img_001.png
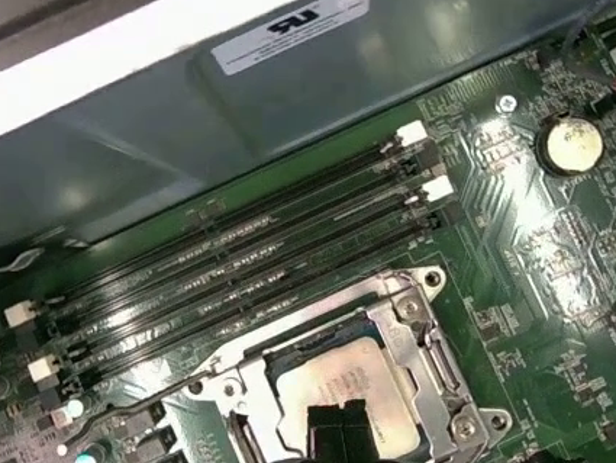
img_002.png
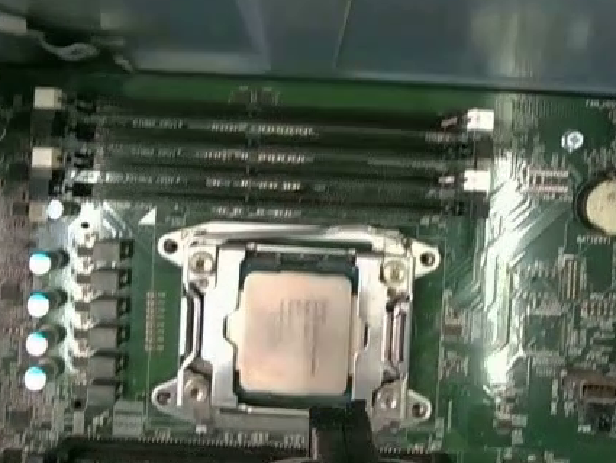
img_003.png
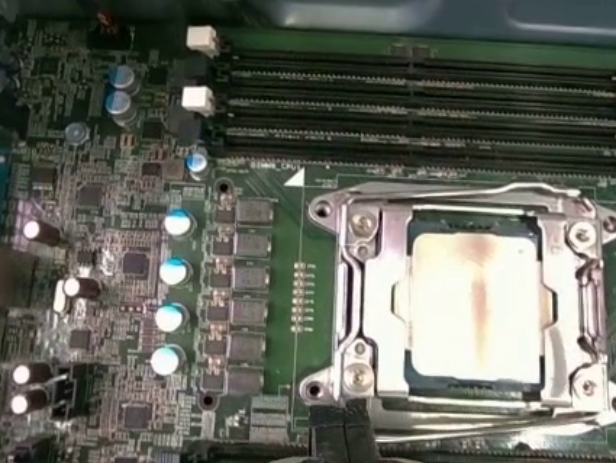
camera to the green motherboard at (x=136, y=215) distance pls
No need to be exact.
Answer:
About 0.18 m from the camera.
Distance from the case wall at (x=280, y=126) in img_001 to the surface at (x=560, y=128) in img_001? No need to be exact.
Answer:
approx 0.10 m
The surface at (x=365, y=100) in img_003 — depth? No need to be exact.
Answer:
The depth is 0.19 m.
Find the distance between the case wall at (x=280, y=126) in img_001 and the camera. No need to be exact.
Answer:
Close to 0.17 m.
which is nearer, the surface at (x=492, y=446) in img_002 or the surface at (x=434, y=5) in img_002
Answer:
The surface at (x=434, y=5) in img_002 is nearer the lens.
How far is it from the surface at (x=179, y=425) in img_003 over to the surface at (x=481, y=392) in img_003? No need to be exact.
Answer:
Approximately 0.09 m.
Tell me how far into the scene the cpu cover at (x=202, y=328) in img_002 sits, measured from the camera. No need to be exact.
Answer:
0.21 m from the camera.
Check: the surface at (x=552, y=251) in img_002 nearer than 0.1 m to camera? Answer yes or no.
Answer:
no
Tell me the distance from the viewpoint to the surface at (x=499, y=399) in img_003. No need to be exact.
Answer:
The camera is 0.17 m from the surface at (x=499, y=399) in img_003.
